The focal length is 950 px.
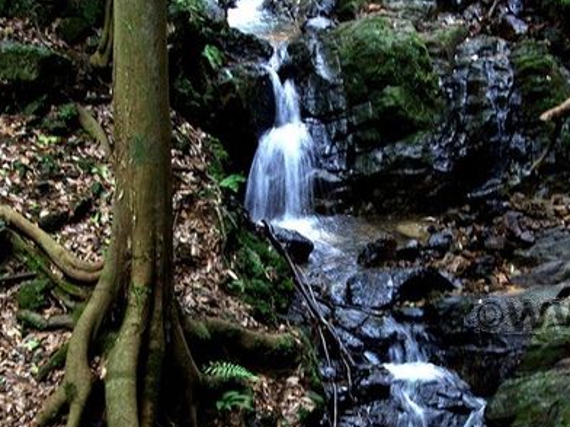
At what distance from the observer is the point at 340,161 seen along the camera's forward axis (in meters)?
12.9

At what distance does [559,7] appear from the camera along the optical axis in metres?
13.3

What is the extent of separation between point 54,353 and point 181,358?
0.95 meters

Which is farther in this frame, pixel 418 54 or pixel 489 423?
pixel 418 54

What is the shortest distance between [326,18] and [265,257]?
573 centimetres

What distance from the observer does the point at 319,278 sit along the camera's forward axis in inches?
424

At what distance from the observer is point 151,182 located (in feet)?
23.5

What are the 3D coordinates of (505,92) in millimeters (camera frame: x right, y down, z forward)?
(2957, -1613, 12817)

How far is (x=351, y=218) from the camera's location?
40.9 feet

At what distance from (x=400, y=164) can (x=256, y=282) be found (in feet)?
13.2

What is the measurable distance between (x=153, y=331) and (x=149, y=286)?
0.34 meters

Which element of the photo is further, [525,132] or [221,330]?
[525,132]

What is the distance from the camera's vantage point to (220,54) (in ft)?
38.1

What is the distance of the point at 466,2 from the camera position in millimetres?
14110

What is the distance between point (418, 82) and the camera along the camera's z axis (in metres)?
13.0

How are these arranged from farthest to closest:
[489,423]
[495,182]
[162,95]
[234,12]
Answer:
[234,12] → [495,182] → [489,423] → [162,95]

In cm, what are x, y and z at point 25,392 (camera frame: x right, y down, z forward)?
(-193, 135, 715)

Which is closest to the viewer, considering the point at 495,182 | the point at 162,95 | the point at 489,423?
the point at 162,95

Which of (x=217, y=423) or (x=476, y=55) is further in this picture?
(x=476, y=55)

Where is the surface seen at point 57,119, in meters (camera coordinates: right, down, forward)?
(-2.15, -0.87, 9.37)

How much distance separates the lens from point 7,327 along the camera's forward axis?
755 cm

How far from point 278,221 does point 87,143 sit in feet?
11.5

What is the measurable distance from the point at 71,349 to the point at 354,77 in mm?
7224
